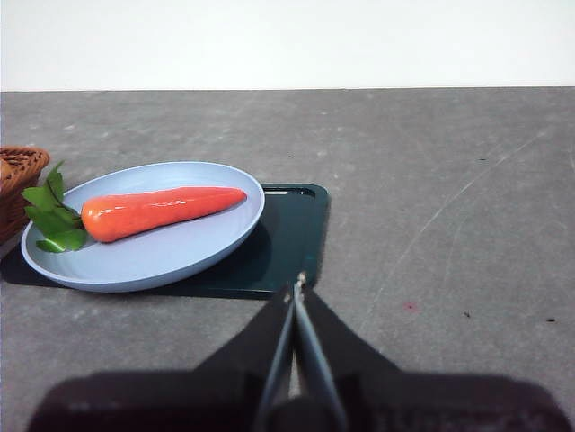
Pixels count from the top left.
depth of the board at (293, 238)
Give it in millimetres. No need to be exact. Spell it out.
Three hundred fifty-five millimetres.
Range to pixel (329, 217), in millimetres? No need to be exact. Spell it out.
Three hundred eighty-eight millimetres.
distance from the plate at (136, 265) to the board at (293, 238), in millimetres? No need to be exact. Spell it out.
One hundred thirty-one millimetres.
Please compute the straight-line distance between pixel (34, 404) and pixel (384, 315). Give it in millimetres. No need to be exact. Spell it out.
Two hundred twenty-four millimetres.
Which lies at the greater depth: the plate at (136, 265) or pixel (538, 369)?
The plate at (136, 265).
If you measured straight from pixel (486, 177) to pixel (80, 276) with a ruler, what would you get, in millimetres? No need to be exact. Spell it out.
Three hundred ninety-eight millimetres.
